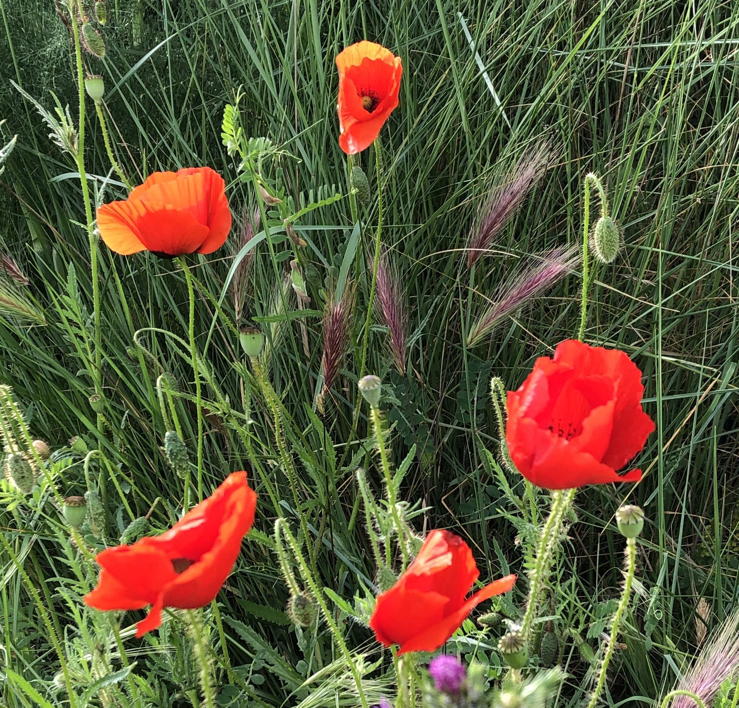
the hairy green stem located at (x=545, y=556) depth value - 51 cm
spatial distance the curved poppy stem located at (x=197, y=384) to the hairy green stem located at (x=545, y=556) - 21 cm
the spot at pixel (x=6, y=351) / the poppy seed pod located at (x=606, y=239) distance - 46 cm
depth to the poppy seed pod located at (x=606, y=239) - 61 cm
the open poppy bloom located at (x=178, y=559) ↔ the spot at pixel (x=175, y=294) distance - 45 cm
